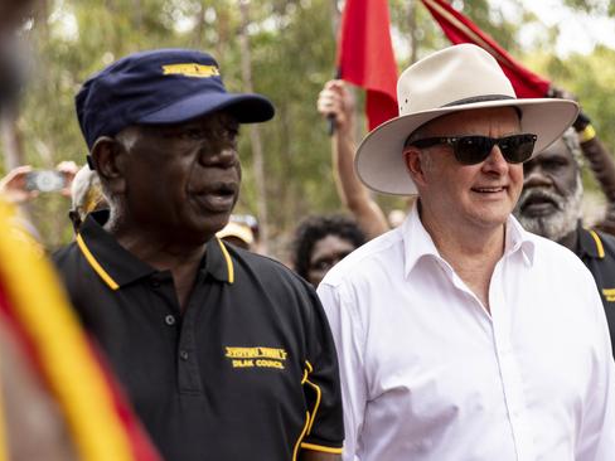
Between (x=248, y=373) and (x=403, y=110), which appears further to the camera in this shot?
(x=403, y=110)

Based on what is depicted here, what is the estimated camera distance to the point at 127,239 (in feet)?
11.1

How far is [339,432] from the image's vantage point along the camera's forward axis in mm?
3490

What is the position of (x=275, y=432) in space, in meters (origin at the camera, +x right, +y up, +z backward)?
(-0.08, -0.51, -3.13)

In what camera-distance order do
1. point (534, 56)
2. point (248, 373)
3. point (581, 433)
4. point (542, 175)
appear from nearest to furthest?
point (248, 373), point (581, 433), point (542, 175), point (534, 56)

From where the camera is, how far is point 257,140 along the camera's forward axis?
21.7m

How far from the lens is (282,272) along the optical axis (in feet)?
11.6

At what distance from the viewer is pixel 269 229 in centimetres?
2462

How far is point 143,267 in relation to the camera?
323 cm

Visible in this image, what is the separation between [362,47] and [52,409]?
484 cm

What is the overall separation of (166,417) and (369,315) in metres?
1.05

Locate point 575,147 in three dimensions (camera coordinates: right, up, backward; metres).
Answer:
(1.16, 0.36, -5.45)

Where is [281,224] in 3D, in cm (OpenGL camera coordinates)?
(-59, 13, -2841)

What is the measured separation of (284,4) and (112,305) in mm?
20511

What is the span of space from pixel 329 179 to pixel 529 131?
67.1ft

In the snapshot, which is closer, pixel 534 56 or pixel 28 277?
pixel 28 277

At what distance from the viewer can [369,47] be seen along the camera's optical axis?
229 inches

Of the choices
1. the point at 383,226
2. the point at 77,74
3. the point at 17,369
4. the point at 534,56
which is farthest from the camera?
the point at 534,56

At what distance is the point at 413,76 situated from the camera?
4.36 metres

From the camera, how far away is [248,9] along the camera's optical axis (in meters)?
23.1

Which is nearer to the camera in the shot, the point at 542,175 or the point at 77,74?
the point at 542,175

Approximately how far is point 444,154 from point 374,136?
0.30m

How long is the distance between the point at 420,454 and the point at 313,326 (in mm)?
576
